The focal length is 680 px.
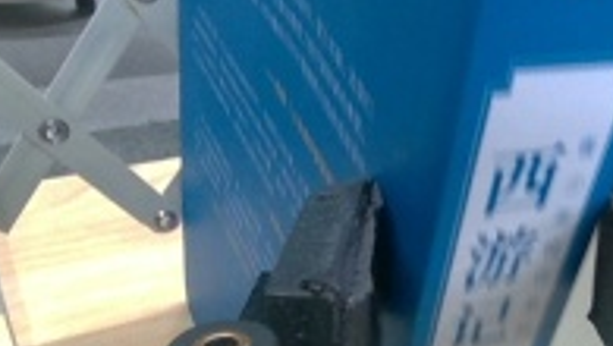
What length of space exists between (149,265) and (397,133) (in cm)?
26.7

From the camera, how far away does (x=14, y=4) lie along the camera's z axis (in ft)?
6.264

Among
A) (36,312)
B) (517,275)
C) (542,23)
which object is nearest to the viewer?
(542,23)

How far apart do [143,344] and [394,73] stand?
0.237m

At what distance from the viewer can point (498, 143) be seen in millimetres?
90

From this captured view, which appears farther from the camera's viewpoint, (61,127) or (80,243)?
(80,243)

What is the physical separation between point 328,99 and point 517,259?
39mm

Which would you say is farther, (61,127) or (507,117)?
(61,127)

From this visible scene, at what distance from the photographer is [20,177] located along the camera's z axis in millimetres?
253

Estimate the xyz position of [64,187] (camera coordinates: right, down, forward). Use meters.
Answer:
(-0.123, 0.008, 0.379)

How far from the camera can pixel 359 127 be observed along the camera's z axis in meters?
0.095

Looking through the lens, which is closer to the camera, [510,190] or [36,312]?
[510,190]

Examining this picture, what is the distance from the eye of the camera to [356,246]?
81 millimetres

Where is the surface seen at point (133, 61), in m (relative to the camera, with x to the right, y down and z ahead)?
(-0.406, -0.269, 1.744)

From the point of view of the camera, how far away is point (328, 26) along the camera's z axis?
101 millimetres

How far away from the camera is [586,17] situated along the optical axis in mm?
83

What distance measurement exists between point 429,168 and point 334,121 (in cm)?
1.8

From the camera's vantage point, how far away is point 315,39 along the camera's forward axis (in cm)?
11.0

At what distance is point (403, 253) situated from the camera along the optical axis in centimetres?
9.0

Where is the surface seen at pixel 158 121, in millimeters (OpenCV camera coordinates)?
(-306, -110, 1529)

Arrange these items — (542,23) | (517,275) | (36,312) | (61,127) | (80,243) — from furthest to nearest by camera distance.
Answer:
(80,243) → (36,312) → (61,127) → (517,275) → (542,23)

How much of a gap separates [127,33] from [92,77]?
0.064 feet

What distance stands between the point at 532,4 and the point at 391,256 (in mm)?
37
